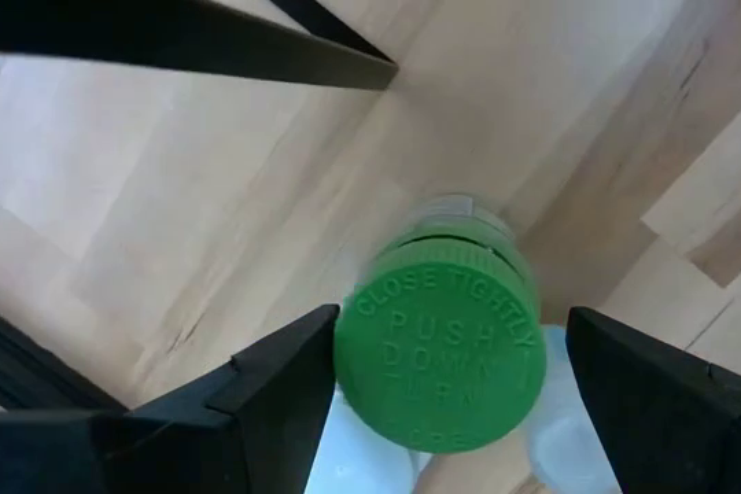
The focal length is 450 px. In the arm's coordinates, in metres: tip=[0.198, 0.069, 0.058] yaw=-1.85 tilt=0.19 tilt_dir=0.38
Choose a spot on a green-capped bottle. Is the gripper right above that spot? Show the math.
Green-capped bottle: at (441, 360)
Going straight down, the gripper lands at: (463, 328)
Offset right in the image ≈ -0.004 m
Offset up in the image ≈ 0.000 m
Image right, in the arm's axes = (cos(yaw), sin(yaw)) = (cos(-1.85), sin(-1.85)) = (-0.276, -0.961)
Image up, in the arm's axes = (-sin(yaw), cos(yaw)) = (0.961, -0.276)
Move = offset right × image right + offset up × image up = -0.004 × (-0.276, -0.961) + 0.000 × (0.961, -0.276) = (0.001, 0.004) m
Target = tip + move = (0.198, 0.069) + (0.001, 0.004) = (0.199, 0.073) m
Distance to move = √(0.001² + 0.004²) = 0.004 m
Lined up (within 0.02 m)? 0.004 < 0.02, so yes
